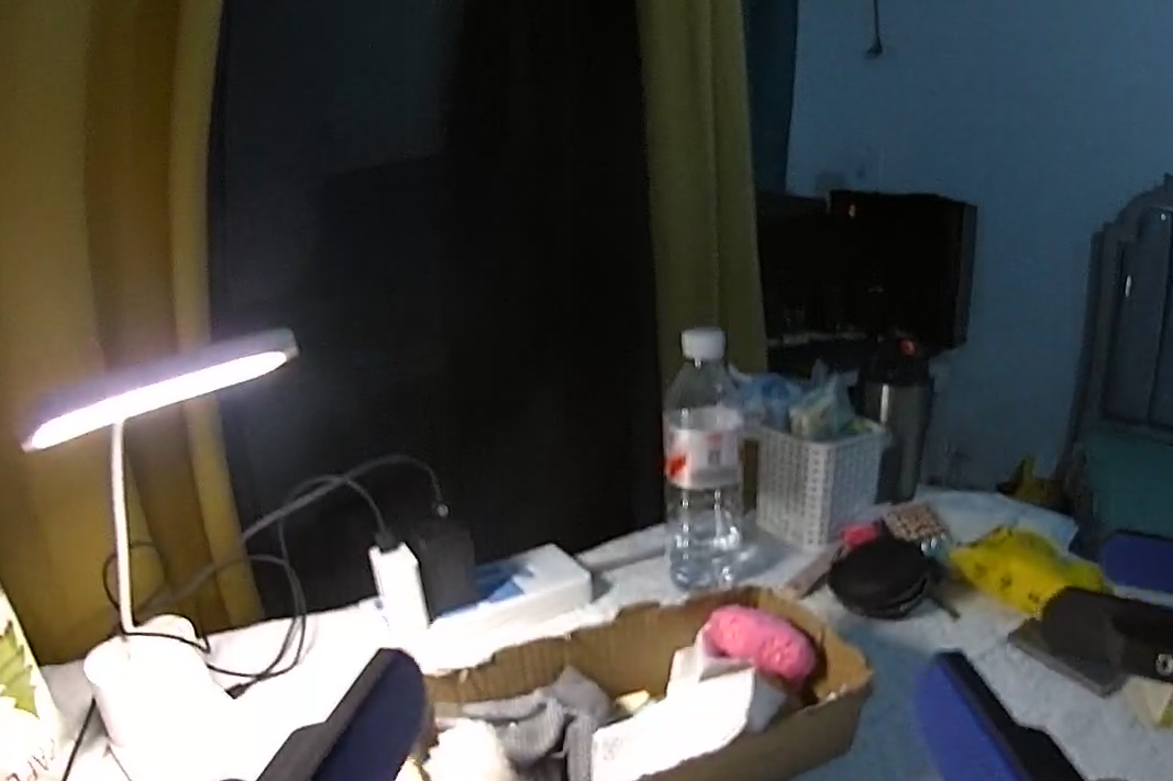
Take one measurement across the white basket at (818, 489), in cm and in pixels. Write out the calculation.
Actual span ~ 12.1 cm
Opposite edges: (759, 483), (877, 483)
Apparent span = 877 - 759 = 118 px
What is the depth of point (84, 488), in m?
0.401
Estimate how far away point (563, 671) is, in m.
0.410
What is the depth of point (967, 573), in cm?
56.0
